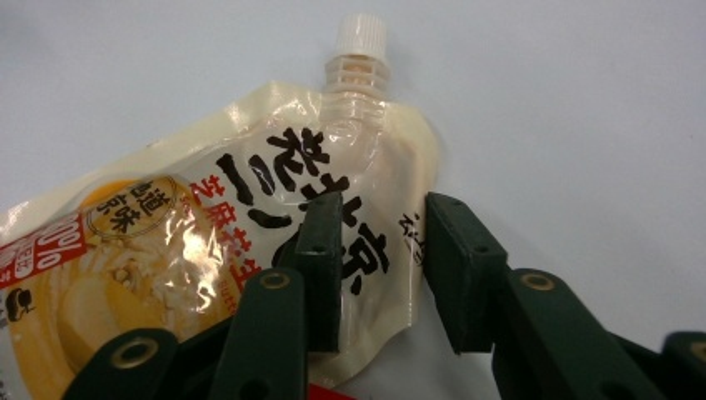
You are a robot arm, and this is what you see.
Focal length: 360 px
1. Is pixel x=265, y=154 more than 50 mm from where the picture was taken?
yep
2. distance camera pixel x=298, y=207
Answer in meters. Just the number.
0.112
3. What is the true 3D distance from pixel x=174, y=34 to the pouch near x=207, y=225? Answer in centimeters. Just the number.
9.0
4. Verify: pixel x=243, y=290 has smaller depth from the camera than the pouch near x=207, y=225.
yep
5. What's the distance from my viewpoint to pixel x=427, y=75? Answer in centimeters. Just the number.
13.5
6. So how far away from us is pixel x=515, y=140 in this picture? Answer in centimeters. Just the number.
12.5
